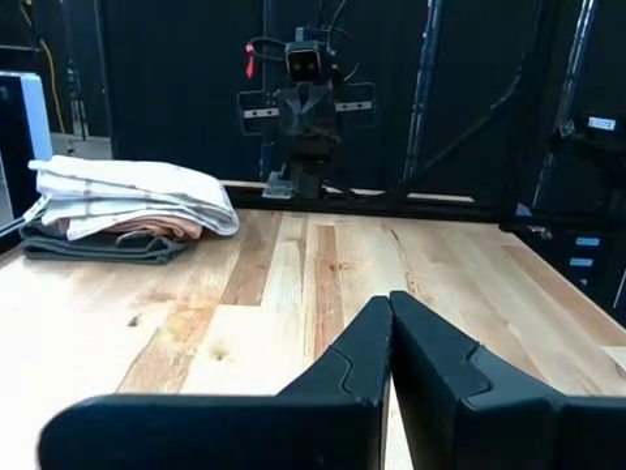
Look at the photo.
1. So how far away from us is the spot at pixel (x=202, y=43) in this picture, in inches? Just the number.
54.2
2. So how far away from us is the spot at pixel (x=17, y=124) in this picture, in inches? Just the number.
53.5
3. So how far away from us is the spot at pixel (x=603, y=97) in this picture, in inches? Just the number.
46.3
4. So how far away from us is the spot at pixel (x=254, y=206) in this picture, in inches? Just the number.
30.5
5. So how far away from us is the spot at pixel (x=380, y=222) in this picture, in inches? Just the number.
28.6
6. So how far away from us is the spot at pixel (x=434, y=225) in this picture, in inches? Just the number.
29.0
